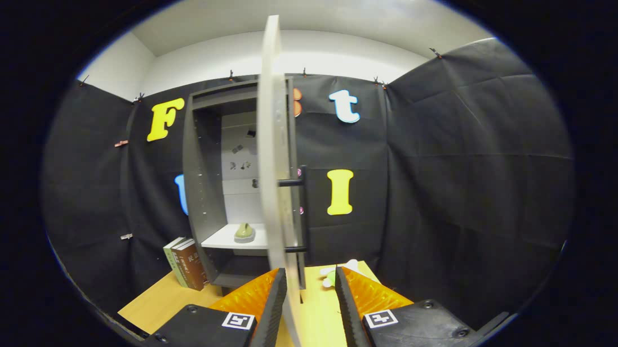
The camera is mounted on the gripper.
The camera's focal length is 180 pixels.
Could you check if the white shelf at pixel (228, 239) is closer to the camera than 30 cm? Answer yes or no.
no
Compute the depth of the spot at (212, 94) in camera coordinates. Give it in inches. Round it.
Around 22 in.
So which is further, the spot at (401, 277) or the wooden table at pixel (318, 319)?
It's the spot at (401, 277).
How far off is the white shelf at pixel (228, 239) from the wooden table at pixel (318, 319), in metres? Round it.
Approximately 0.46 m.
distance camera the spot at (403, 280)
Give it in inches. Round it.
38 in or so.
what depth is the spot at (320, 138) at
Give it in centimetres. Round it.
Approximately 117 cm.
